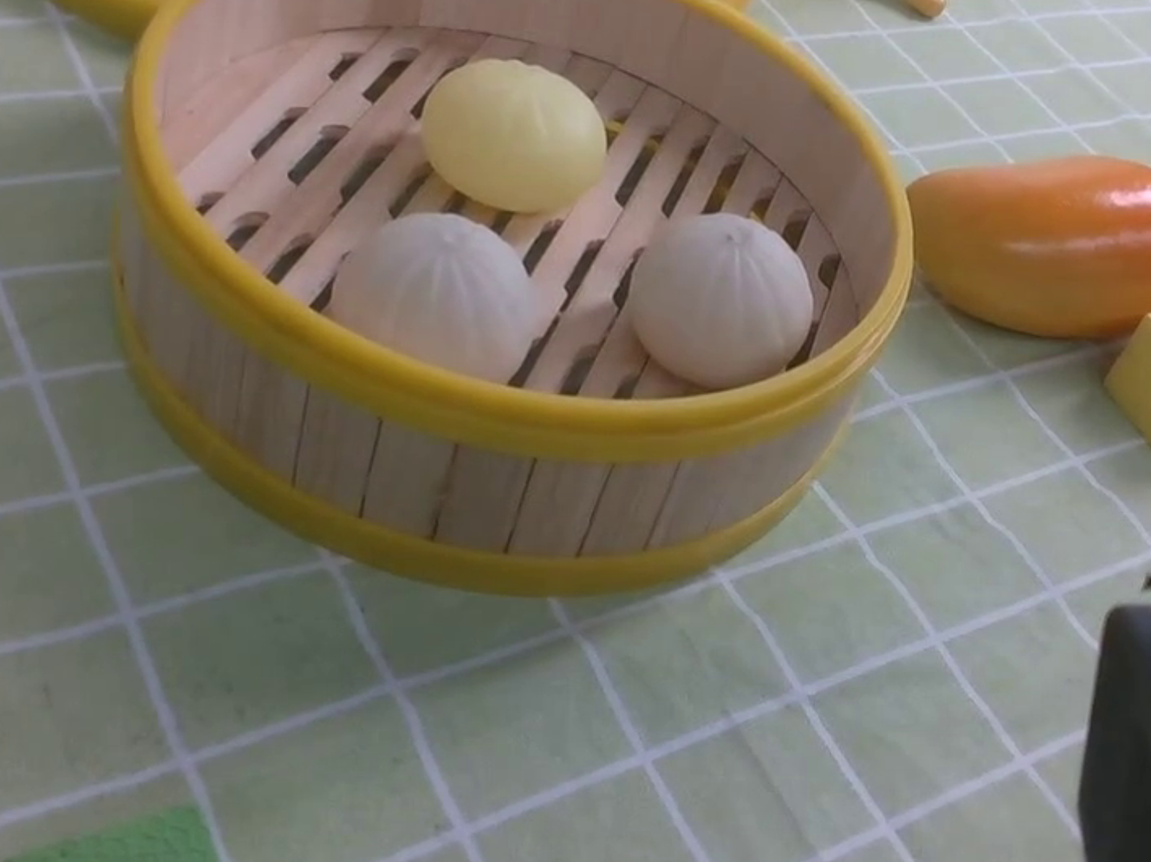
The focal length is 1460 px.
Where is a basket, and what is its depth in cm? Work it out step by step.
Location: (580, 479)
Edge pixels: (123, 184), (883, 341)
Apparent size = sqrt((883 - 123)^2 + (341 - 184)^2) = 776 px
Physical size: about 19.0 cm
Depth = focal length * physical size / apparent size = 1460 * 19.0 / 776 = 35.7 cm
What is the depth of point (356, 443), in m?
0.335
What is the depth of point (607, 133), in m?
0.473
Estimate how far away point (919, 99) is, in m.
0.639
